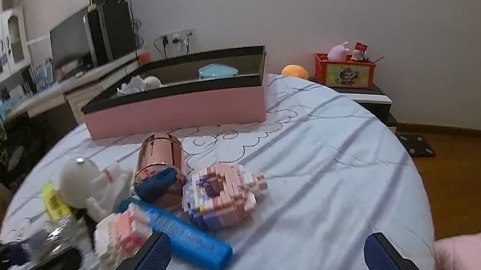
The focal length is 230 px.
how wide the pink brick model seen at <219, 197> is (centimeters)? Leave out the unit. 6.3
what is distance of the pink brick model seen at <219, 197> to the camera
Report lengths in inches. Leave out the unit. 6.0
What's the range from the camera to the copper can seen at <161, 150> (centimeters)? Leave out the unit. 17.8
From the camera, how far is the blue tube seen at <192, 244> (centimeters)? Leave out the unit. 13.6
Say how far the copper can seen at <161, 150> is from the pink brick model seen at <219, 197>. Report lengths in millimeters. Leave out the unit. 71
